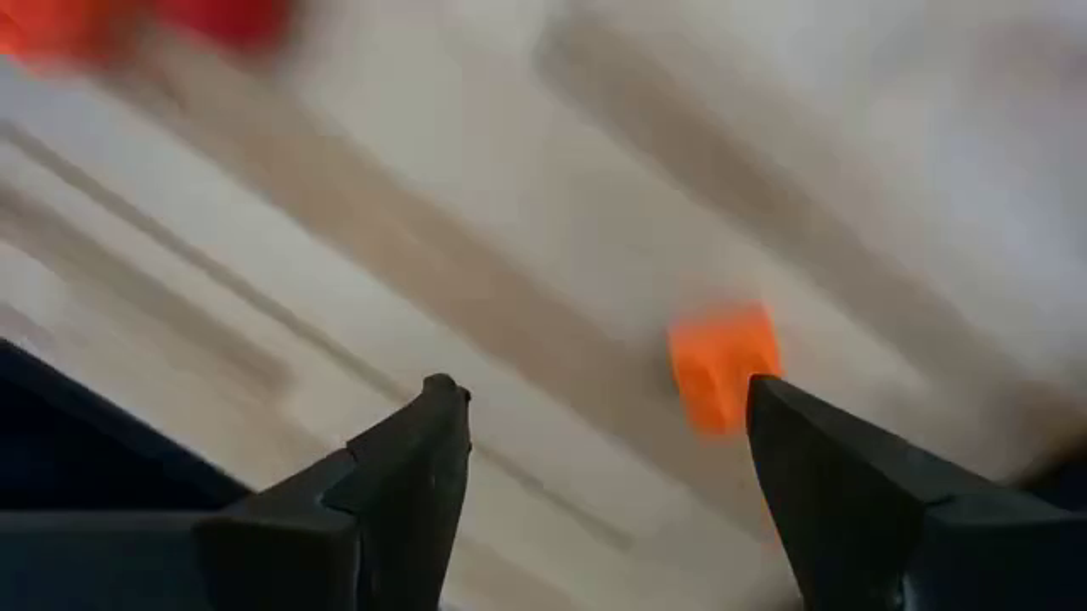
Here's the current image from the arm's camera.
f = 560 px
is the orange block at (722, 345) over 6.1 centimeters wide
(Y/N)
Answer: N.
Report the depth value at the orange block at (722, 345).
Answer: 0.185 meters.
